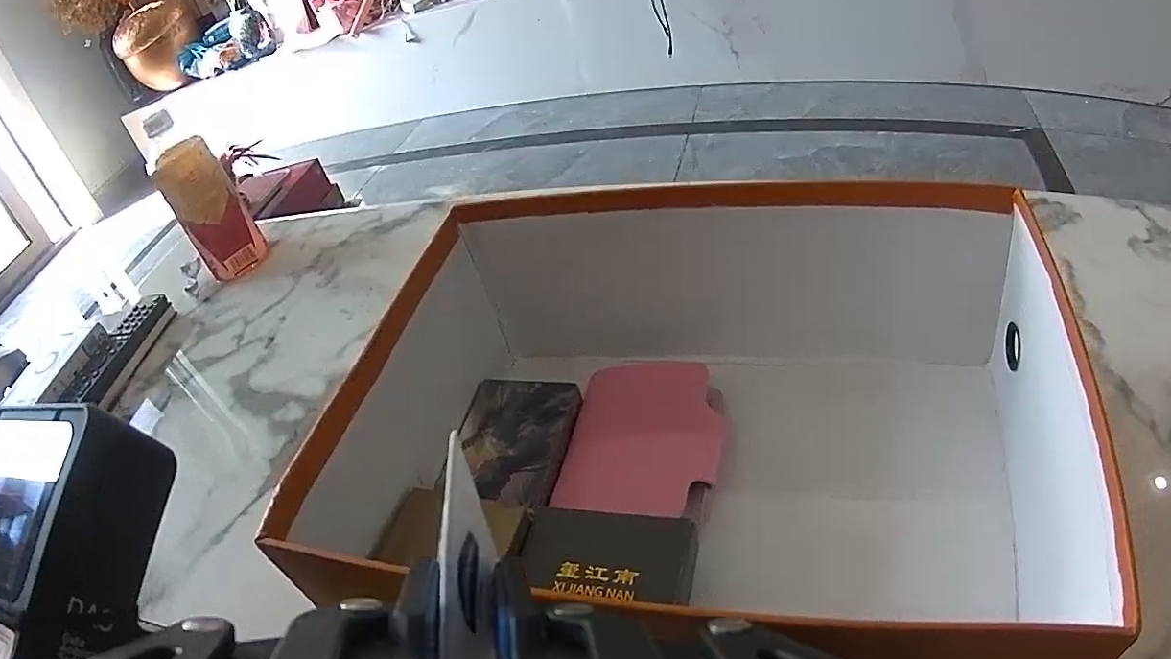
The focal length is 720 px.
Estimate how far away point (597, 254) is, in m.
0.408
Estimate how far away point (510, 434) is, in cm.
41.0
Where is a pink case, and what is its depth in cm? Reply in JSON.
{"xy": [648, 435], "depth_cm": 39.2}
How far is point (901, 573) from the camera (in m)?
0.295
